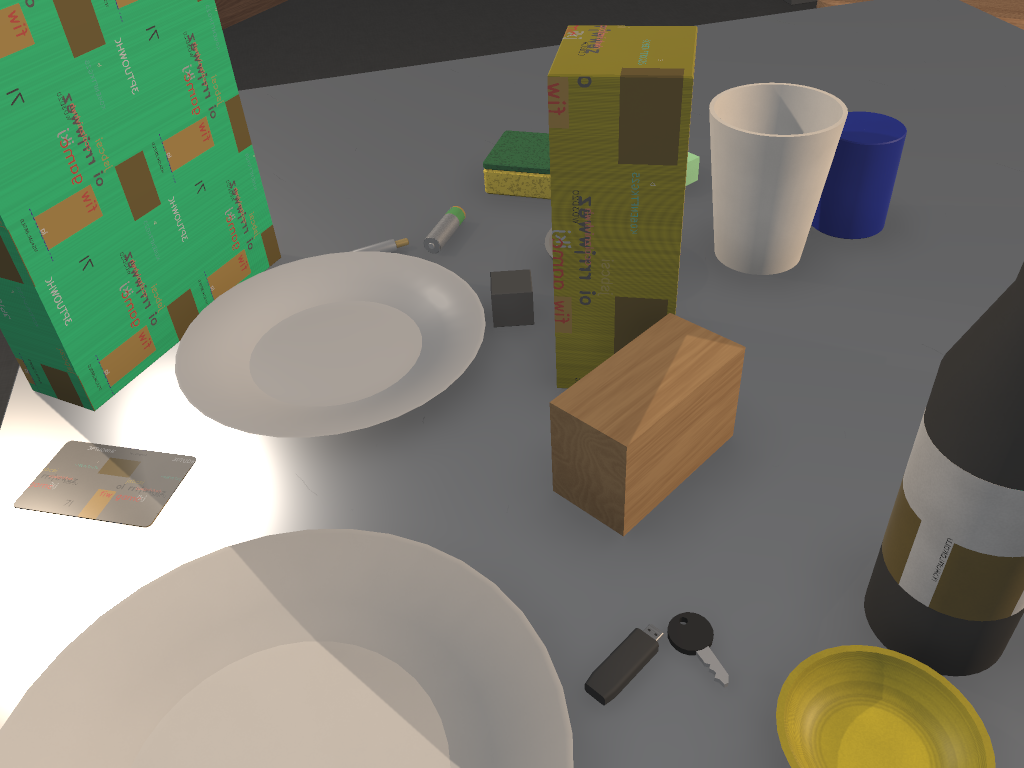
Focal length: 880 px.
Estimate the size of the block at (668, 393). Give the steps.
Real size: about 12.1 cm
Edge pixels: (559, 494), (728, 339)
Size in the image = sqrt((728 - 559)^2 + (494 - 339)^2) = 229 px
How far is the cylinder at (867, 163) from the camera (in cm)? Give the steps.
Real size: about 9.0 cm
Edge pixels: (843, 238), (883, 115)
Size in the image = sqrt((883 - 843)^2 + (238 - 115)^2) = 129 px
Depth = focal length * real size / size in the image = 880 * 9.0 / 129 = 61.4 cm
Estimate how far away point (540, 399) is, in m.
0.54
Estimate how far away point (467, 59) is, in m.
0.99
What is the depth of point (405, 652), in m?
0.40
